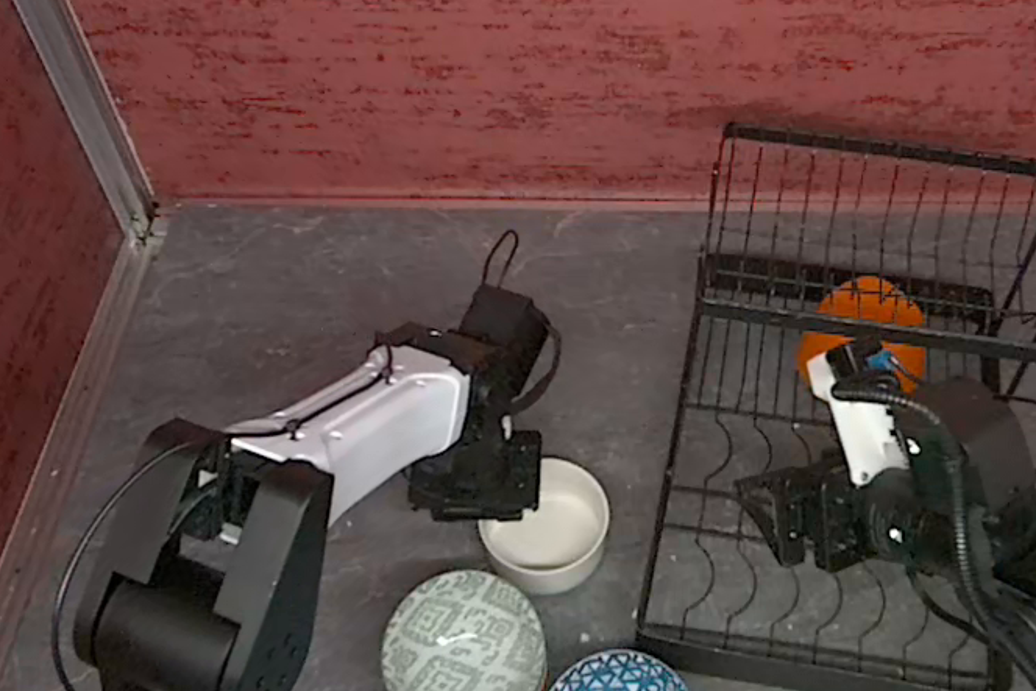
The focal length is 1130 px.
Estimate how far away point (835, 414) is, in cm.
74.9
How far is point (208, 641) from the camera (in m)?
0.51
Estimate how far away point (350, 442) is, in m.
0.59
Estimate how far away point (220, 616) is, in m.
0.52
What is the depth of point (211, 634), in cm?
51.3
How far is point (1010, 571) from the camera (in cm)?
63.5
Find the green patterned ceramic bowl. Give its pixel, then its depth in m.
(467, 654), 0.870 m
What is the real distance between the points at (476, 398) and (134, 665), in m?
0.27
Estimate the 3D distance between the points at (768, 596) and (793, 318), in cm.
25.6
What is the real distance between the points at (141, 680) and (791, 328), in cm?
50.2
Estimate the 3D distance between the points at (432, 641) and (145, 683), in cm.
35.7
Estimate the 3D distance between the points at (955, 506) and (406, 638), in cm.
43.4
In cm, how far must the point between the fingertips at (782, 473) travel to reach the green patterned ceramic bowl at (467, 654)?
28.0
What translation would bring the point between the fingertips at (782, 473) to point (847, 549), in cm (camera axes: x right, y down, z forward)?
3.1, 3.7, -9.3
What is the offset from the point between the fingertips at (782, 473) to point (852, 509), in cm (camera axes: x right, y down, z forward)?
3.2, 0.9, -10.0
